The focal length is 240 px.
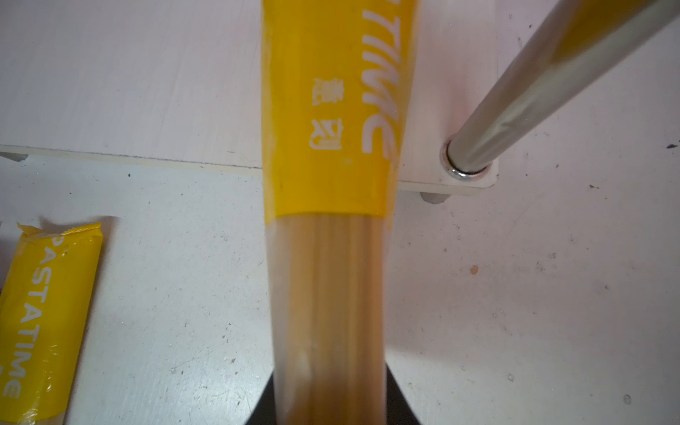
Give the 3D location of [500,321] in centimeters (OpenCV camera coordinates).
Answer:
(14.0, 8.3, 19.0)

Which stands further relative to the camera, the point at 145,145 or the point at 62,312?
the point at 62,312

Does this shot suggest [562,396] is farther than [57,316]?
No

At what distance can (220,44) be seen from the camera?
195mm

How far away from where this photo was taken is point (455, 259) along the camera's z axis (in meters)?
0.203

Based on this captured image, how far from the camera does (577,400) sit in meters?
0.175

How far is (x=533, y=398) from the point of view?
178 mm

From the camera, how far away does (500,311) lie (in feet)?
0.629

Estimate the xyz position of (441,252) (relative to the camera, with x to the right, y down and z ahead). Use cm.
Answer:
(9.9, 3.3, 20.6)

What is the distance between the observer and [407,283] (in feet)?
0.668

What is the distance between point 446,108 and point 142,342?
1.016 feet

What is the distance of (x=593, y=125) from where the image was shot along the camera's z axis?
0.214 meters

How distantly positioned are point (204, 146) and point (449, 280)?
0.219 meters

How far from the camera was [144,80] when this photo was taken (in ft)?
0.643

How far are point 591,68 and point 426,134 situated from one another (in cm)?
8.9

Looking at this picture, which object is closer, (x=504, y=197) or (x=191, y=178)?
(x=504, y=197)

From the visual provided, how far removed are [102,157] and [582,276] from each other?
0.395 m

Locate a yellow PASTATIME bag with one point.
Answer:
(327,147)
